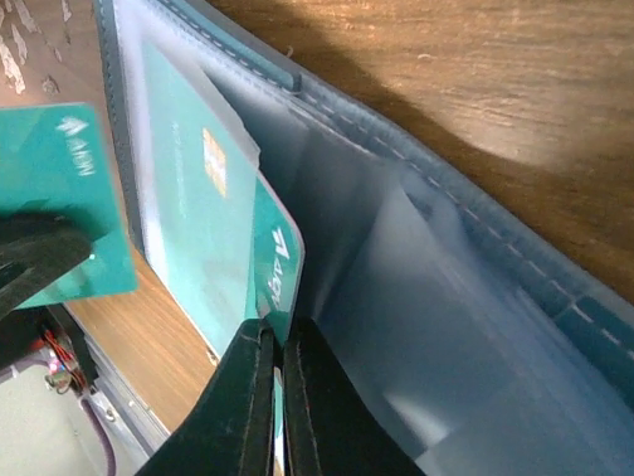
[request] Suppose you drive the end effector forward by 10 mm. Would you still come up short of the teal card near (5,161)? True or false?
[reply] true
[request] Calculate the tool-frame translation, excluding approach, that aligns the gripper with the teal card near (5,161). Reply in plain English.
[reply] Aligning the claw with the teal card near (5,161) in the tool frame takes 5.7 cm to the left and 2.9 cm up.
